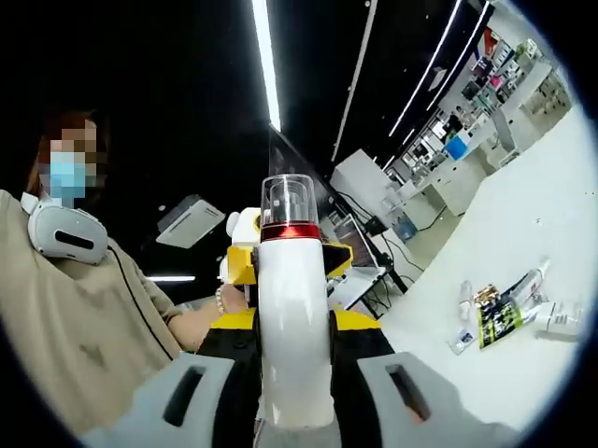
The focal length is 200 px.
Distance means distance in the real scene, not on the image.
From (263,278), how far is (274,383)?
0.059 m

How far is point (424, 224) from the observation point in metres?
3.194

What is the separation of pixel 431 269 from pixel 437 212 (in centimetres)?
340.0

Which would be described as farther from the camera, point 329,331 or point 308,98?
point 308,98

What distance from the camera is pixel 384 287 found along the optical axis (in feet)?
7.167

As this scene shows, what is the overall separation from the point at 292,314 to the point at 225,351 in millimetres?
37

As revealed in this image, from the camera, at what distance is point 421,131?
4.420 metres

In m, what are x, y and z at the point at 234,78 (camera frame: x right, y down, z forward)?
(-0.635, -1.465, 1.510)

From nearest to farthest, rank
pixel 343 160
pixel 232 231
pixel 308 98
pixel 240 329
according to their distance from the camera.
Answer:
pixel 240 329 < pixel 232 231 < pixel 308 98 < pixel 343 160

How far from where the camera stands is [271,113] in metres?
1.996

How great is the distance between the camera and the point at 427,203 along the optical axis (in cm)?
318.8

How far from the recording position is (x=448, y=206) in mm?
2392

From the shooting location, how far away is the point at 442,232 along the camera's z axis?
2454mm

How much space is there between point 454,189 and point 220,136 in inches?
125.47

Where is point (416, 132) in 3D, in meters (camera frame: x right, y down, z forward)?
(3.503, -2.715, 4.561)

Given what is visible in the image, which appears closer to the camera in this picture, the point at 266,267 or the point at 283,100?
the point at 266,267

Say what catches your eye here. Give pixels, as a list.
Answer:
- green sachet [498,320]
- white table [524,374]

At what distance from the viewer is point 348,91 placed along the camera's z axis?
2595 millimetres
